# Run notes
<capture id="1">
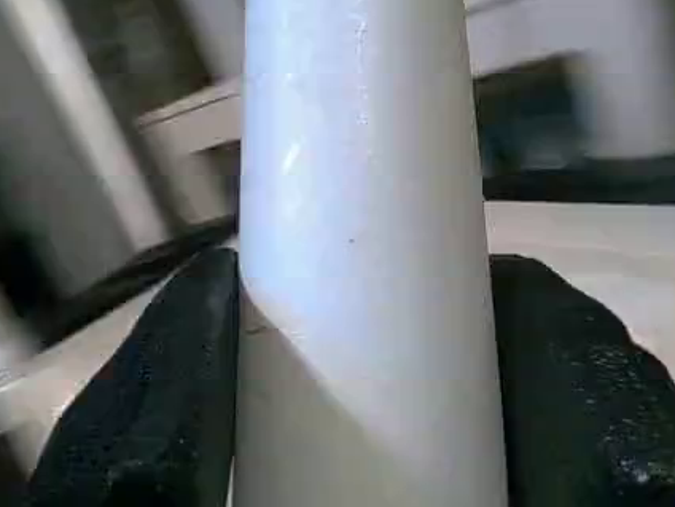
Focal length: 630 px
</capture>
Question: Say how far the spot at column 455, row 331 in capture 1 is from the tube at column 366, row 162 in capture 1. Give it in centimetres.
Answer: 2.5 centimeters

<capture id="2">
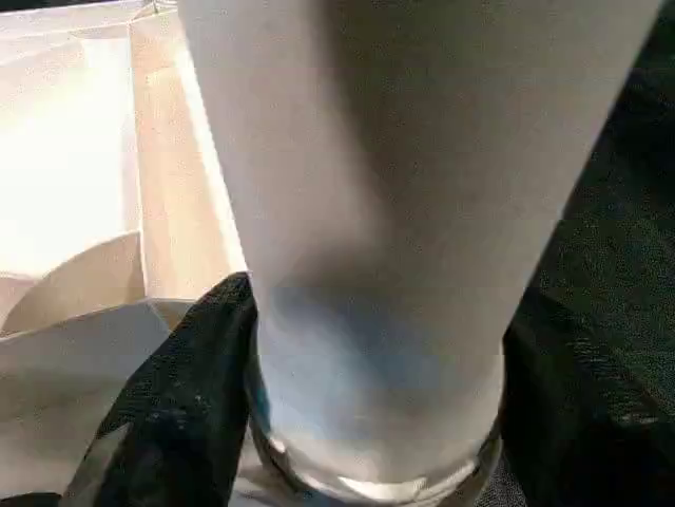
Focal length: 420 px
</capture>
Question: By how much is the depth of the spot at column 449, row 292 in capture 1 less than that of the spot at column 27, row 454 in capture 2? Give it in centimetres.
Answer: 5.5 centimeters

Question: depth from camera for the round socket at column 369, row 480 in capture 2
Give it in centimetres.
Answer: 7.5 centimeters

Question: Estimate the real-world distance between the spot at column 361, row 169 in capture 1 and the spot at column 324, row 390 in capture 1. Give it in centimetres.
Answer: 2.9 centimeters

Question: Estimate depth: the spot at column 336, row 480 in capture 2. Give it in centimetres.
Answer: 7.6 centimeters

